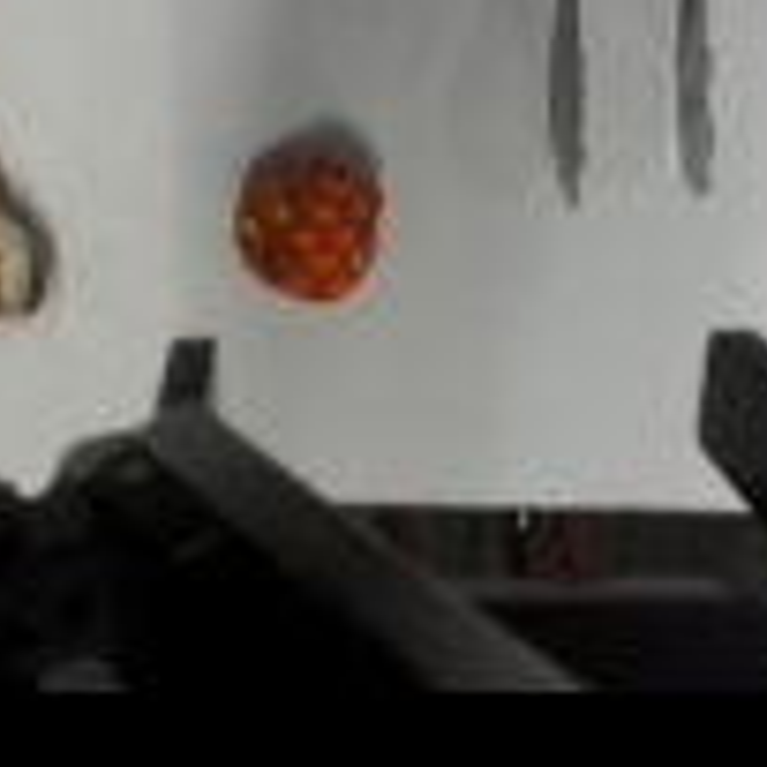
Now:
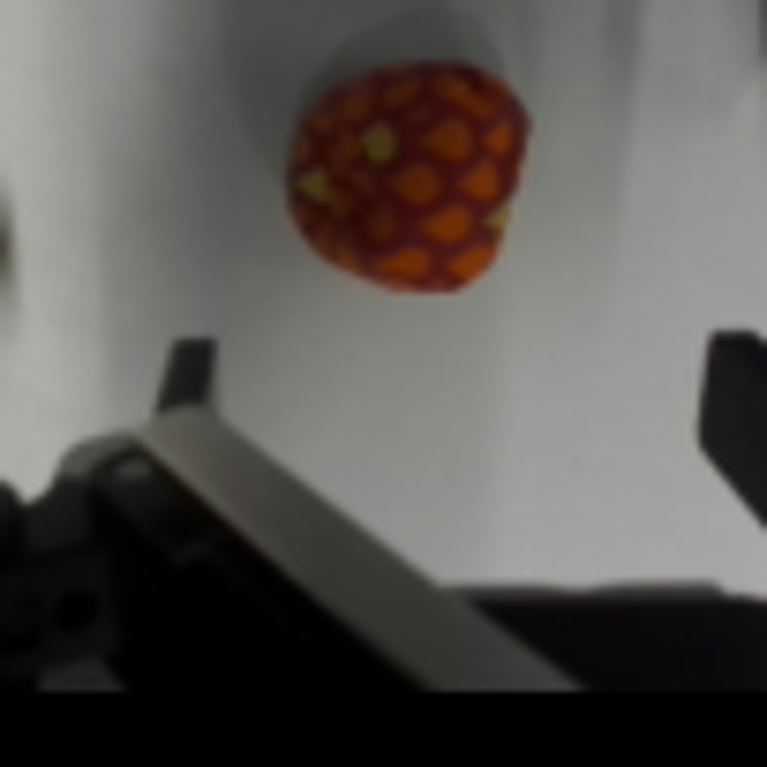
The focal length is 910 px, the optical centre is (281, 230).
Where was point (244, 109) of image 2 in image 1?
[207, 173]
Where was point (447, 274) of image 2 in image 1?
[324, 292]
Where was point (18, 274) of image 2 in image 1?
[61, 276]
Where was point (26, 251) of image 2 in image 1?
[66, 261]
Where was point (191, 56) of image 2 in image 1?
[172, 139]
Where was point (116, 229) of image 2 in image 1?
[123, 246]
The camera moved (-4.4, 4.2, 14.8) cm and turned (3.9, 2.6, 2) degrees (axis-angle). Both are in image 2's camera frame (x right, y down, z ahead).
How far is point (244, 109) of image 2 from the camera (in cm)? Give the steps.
Same point in image 1: (207, 173)
Lens distortion: small
Without the rotation = (207, 173) rotated by (-3.9, -2.6, -2) degrees = (165, 238)
Parallax in y = 238 - 109 = 129 px
Pixels from centre = 238 - 230 = 8 px
Depth = (focal length * move down - pixels from centre * move ahead) / parallax = (910 * 4.2 - 8 * 14.8) / 129 = (3822 - 118.4) / 129 = 3703.6 / 129 = 28.7 cm
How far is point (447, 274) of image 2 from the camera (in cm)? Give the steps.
Same point in image 1: (324, 292)
Lens distortion: small
Without the rotation = (324, 292) rotated by (-3.9, -2.6, -2) degrees = (286, 354)
Parallax in x = 286 - 447 = -161 px
Pixels from centre = 286 - 281 = 5 px
Depth = (focal length * move right - pixels from centre * move ahead) / parallax = (910 * (-4.4) - 5 * 14.8) / (-161) = (-4004 - 74) / (-161) = -4078 / (-161) = 25.3 cm
